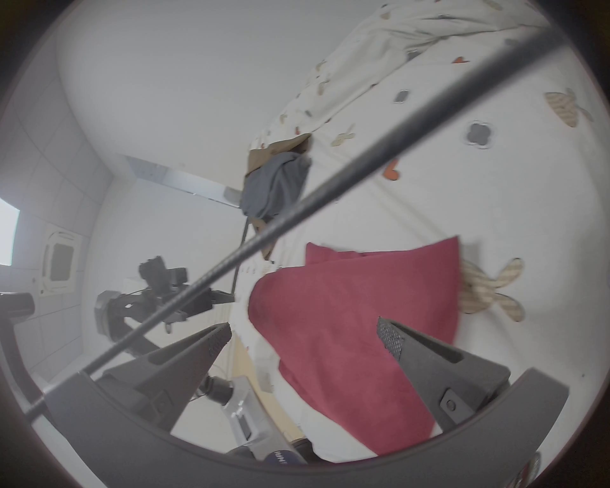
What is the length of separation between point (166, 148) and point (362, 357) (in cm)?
222.3

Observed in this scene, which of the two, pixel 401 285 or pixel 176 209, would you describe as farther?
pixel 176 209

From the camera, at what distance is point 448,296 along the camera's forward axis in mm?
101

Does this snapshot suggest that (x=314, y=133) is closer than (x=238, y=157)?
Yes

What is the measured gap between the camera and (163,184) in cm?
253.5

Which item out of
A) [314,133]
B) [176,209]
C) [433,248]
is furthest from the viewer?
[176,209]

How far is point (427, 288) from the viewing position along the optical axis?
0.378 ft

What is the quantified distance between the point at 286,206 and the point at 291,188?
59mm

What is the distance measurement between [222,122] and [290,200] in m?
1.12

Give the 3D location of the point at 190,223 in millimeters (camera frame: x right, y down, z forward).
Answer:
(-2125, -400, 2713)

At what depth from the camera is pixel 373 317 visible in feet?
0.49

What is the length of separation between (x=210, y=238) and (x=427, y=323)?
131.85 inches

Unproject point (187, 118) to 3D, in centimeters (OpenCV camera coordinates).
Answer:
(-93.0, -101.4, 94.0)

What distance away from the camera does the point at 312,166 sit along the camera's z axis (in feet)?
1.58

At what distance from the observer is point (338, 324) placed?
0.18m

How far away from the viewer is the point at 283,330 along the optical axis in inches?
9.66

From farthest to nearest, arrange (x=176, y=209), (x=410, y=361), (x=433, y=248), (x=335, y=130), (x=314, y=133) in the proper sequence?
1. (x=176, y=209)
2. (x=314, y=133)
3. (x=335, y=130)
4. (x=433, y=248)
5. (x=410, y=361)

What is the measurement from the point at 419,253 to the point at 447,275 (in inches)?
1.23

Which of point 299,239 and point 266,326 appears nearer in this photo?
point 266,326

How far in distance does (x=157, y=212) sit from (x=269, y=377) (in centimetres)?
341.5

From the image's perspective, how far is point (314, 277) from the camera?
0.756ft

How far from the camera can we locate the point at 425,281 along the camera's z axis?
0.12 meters

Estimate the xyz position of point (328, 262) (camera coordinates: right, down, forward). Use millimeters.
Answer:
(33, 24, 226)
